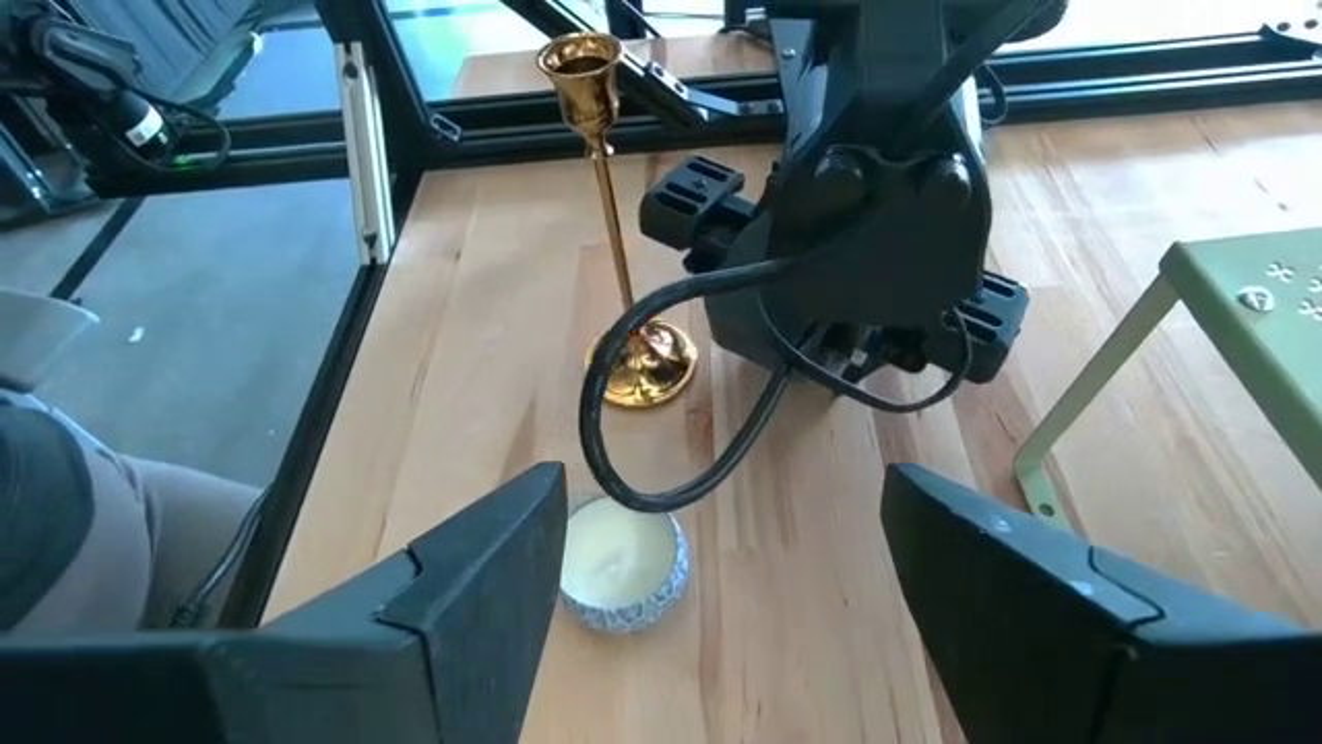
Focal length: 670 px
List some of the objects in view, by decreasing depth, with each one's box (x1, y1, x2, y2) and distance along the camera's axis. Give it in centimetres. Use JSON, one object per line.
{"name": "gold candlestick holder", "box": [537, 33, 698, 409], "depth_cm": 38.9}
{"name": "green metal stand", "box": [1014, 229, 1322, 529], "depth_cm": 20.4}

